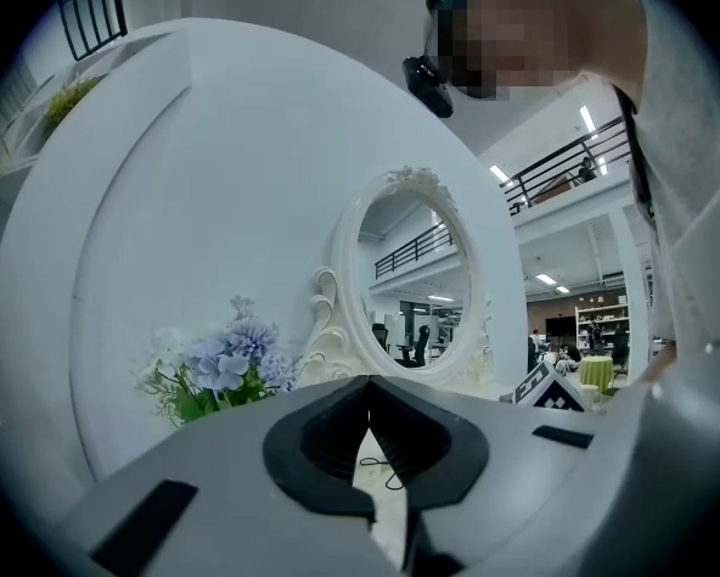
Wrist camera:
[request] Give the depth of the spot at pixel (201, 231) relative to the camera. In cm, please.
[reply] Roughly 33.5 centimeters from the viewpoint.
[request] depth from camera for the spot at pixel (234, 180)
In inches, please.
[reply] Roughly 14.9 inches.
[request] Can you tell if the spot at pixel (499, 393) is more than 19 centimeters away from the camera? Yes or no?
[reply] yes
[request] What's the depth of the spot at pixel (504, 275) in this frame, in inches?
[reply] Roughly 29.5 inches.
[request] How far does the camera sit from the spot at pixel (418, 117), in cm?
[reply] 75.0 centimeters, roughly.
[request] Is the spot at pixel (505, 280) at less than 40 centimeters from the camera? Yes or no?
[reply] no
